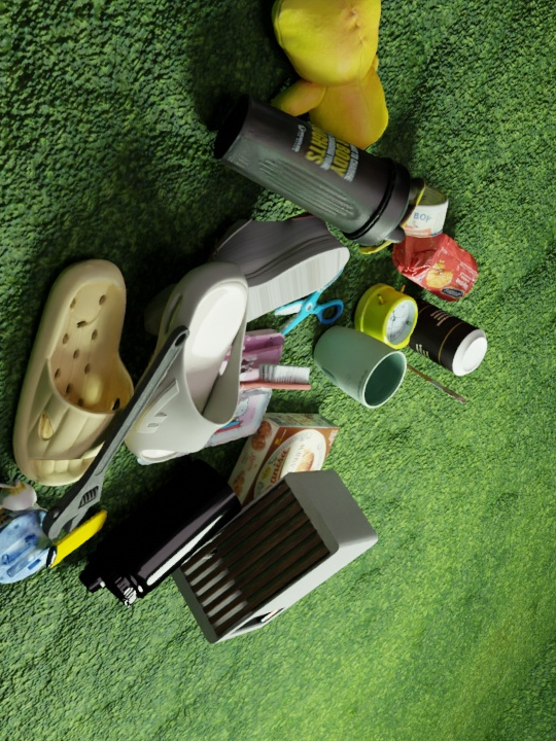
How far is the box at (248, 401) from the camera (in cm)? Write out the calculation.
Edges: (269, 330), (149, 465)
Physical span parallel to the image plane ≈ 21.5 cm
Span in the image = √((269 - 149)² + (465 - 330)²) = 181 px
Focal length ≈ 940 px
Distance from the camera = focal length · physical span / span in the image = 940 · 21.5 / 181 = 111.7 cm
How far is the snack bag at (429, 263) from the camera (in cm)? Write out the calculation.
Edges: (394, 244), (466, 295)
Physical span parallel to the image plane ≈ 12.2 cm
Span in the image = √((466 - 394)² + (295 - 244)²) = 88 px
Distance from the camera = focal length · physical span / span in the image = 940 · 12.2 / 88 = 130.3 cm
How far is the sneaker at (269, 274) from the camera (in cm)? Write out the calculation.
Edges: (146, 331), (347, 248)
Physical span parallel to the image plane ≈ 23.7 cm
Span in the image = √((347 - 146)² + (331 - 248)²) = 217 px
Distance from the camera = focal length · physical span / span in the image = 940 · 23.7 / 217 = 102.7 cm
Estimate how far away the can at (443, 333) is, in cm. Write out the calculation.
Edges: (416, 324), (482, 360)
Physical span parallel to the image plane ≈ 10.7 cm
Span in the image = √((482 - 416)² + (360 - 324)²) = 75 px
Distance from the camera = focal length · physical span / span in the image = 940 · 10.7 / 75 = 134.1 cm
